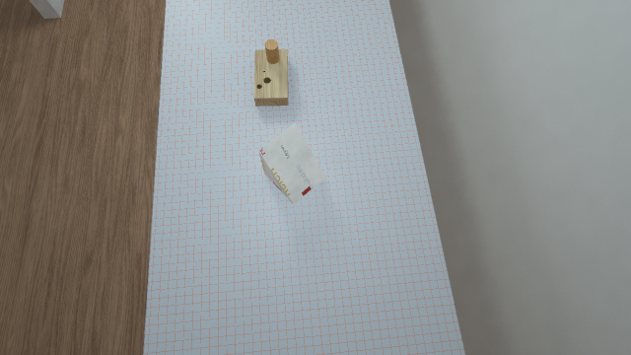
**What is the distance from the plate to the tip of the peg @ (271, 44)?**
49 mm

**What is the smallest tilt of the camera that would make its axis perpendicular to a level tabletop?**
22°

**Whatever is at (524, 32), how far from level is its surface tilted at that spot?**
90°

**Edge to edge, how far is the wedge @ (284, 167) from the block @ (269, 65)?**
112 mm

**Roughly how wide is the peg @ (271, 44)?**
30 mm

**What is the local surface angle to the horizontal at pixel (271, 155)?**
50°

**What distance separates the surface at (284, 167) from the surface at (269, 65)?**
277 mm

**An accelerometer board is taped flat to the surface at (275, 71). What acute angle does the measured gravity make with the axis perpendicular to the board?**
0°

